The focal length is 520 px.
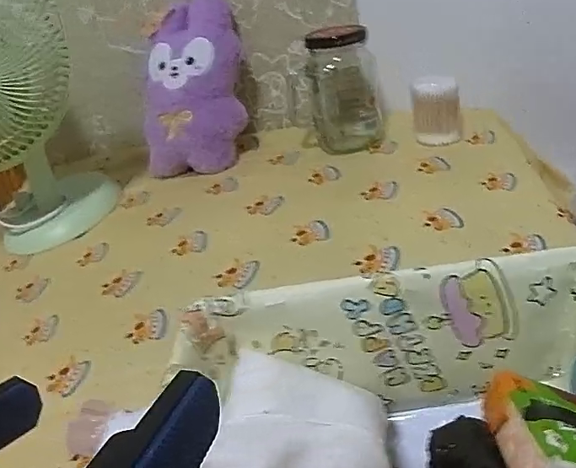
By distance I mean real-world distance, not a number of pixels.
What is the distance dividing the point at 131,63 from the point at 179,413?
2.261 ft

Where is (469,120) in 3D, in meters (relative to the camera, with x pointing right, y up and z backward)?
(0.230, 0.149, -0.630)

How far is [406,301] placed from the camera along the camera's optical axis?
226 mm

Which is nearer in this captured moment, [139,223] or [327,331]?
[327,331]

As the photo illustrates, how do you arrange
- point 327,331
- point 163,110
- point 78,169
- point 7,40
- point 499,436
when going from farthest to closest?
point 78,169, point 163,110, point 7,40, point 327,331, point 499,436

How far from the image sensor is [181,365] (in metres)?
0.207

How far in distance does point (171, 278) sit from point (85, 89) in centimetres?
42.0

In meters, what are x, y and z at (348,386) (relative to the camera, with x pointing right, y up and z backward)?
(0.025, -0.068, -0.225)

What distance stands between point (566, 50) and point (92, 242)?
2.158ft

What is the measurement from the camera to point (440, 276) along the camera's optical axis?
220mm

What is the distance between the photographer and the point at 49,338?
1.365 feet

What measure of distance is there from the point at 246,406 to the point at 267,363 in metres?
0.030

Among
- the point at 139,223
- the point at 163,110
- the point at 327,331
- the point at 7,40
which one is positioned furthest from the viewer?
the point at 163,110

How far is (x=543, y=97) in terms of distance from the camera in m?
0.657

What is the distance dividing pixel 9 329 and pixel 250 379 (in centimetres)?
33.7

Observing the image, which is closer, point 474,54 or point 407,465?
point 407,465

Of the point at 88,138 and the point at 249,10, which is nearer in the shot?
the point at 249,10

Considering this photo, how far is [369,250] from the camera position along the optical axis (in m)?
0.424

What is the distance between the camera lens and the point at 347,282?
227 mm

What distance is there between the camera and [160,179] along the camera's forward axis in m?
0.662

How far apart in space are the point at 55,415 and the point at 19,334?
129 millimetres

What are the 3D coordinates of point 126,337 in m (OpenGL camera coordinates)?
(-0.131, -0.080, -0.396)

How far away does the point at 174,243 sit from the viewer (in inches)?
19.97
